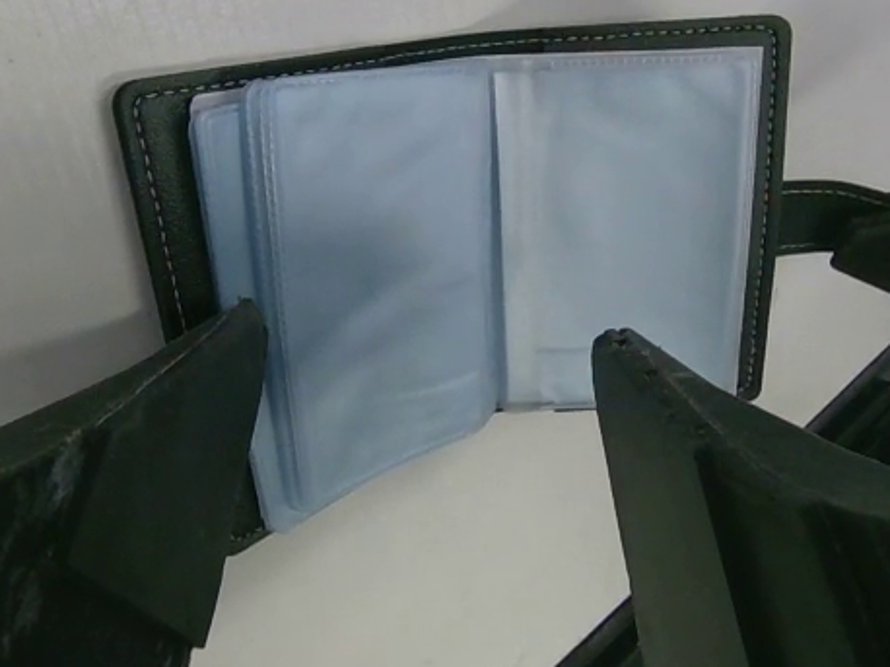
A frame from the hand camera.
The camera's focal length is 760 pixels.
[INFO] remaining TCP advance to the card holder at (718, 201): 5 centimeters
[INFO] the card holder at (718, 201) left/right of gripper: right
